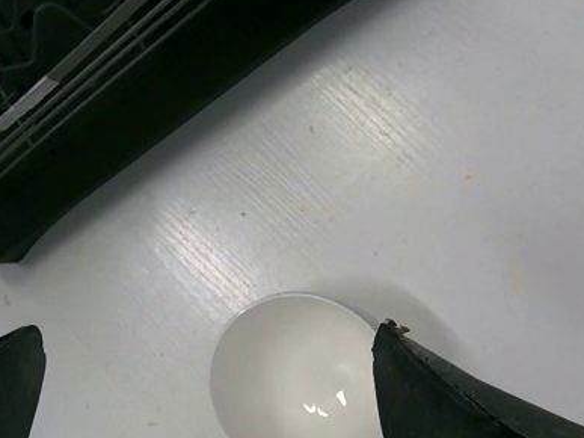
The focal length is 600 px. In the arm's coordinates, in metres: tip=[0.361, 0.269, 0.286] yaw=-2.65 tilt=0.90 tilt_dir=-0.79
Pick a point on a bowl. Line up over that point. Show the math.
Bowl: pixel (293, 384)
Where the gripper would land: (359, 282)
Error right in the image ≈ -0.046 m
Error up in the image ≈ -0.074 m
Image right, in the arm's axes = (cos(yaw), sin(yaw)) = (cos(-2.65), sin(-2.65)) = (-0.882, -0.472)
Image up, in the arm's axes = (-sin(yaw), cos(yaw)) = (0.472, -0.882)
Move = error right · image right + error up · image up = -0.046 · (-0.882, -0.472) + (-0.074) · (0.472, -0.882) = (0.006, 0.087) m
Target = tip + move = (0.361, 0.269) + (0.006, 0.087) = (0.367, 0.356) m
Length of the move = √(0.006² + 0.087²) = 0.087 m
Lined up before the move (within 0.02 m)? 0.087 ≥ 0.02, so no
